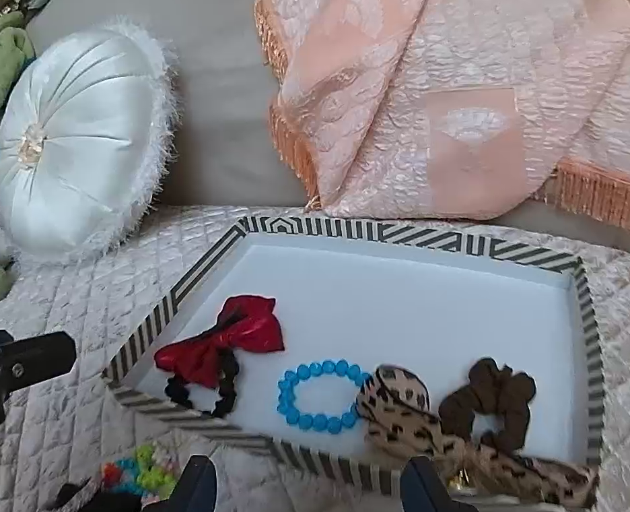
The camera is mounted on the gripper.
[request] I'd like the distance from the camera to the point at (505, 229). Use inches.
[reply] approximately 16.7 inches
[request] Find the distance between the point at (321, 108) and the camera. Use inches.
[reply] approximately 17.4 inches
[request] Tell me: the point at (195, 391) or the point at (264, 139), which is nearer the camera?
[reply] the point at (195, 391)
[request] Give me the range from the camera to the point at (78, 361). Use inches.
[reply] approximately 13.7 inches
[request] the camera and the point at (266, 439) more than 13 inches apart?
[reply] no
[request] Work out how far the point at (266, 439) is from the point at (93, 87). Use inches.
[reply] approximately 19.3 inches
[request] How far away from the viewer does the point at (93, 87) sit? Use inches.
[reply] approximately 18.1 inches
